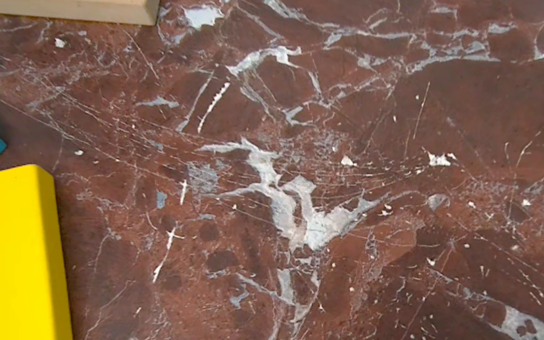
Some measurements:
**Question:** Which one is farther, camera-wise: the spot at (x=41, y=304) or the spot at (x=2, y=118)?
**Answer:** The spot at (x=2, y=118).

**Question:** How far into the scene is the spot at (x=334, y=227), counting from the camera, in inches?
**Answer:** Approx. 9.0 in.

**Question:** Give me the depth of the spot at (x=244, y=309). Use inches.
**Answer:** Approx. 8.6 in.

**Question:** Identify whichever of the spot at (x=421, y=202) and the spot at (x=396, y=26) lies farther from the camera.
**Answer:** The spot at (x=396, y=26).

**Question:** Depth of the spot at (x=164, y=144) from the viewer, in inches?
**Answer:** Approx. 10.3 in.

